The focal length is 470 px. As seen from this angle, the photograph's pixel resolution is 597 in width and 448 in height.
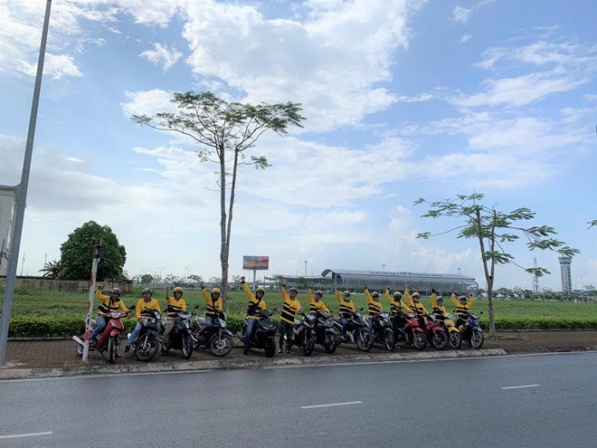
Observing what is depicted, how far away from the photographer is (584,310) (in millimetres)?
52906

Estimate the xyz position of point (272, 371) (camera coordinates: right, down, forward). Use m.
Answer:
(-0.56, 3.18, 10.07)

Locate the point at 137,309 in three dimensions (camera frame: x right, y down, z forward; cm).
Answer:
(-360, 193, 1046)

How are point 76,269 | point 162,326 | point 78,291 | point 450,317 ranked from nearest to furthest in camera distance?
point 162,326 < point 450,317 < point 78,291 < point 76,269

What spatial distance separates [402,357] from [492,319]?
24.8ft

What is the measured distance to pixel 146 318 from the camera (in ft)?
33.1

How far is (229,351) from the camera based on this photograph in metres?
11.1

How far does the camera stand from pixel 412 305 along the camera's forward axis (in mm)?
14266

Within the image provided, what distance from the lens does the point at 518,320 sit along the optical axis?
2216 centimetres

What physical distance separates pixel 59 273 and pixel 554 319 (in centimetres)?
6050

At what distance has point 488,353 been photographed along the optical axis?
14.2m

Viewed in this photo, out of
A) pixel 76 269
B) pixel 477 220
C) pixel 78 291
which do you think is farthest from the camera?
pixel 76 269

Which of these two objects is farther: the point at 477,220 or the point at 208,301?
the point at 477,220

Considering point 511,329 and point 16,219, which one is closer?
point 16,219

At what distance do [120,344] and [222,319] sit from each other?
3122mm

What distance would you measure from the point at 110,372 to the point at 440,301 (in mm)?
9612

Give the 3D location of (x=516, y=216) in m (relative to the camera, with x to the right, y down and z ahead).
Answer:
(8.34, -0.28, 17.91)

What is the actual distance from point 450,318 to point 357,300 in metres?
43.9

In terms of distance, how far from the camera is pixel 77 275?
61219 millimetres

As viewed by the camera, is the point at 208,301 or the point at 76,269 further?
the point at 76,269

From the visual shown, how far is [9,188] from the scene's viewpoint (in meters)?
70.2

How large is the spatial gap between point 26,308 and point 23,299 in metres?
10.0

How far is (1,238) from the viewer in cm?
6788
